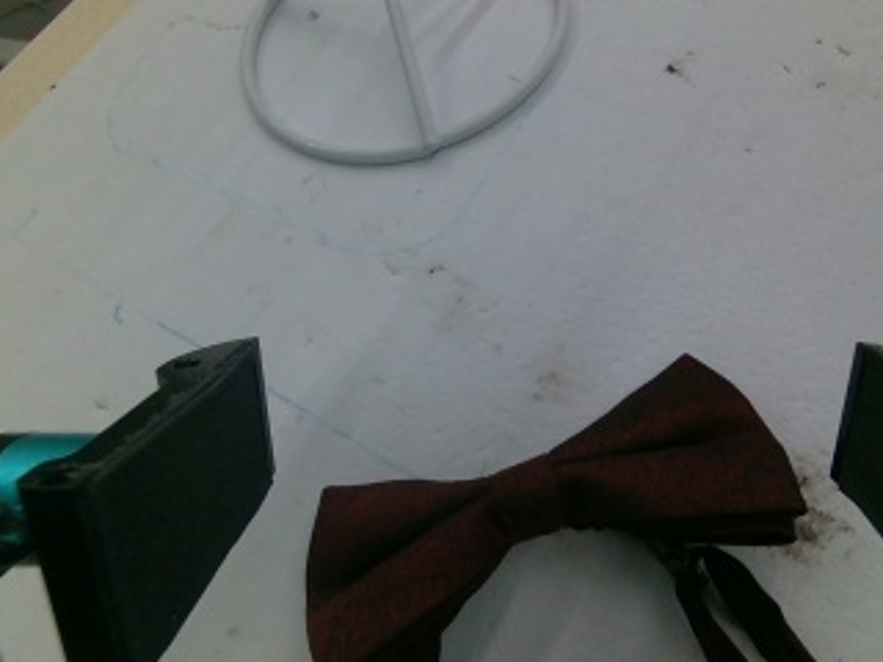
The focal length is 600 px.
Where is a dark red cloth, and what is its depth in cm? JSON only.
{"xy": [671, 473], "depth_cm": 13.4}
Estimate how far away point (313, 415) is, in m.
0.18
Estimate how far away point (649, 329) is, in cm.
17.7
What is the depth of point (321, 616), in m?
0.14
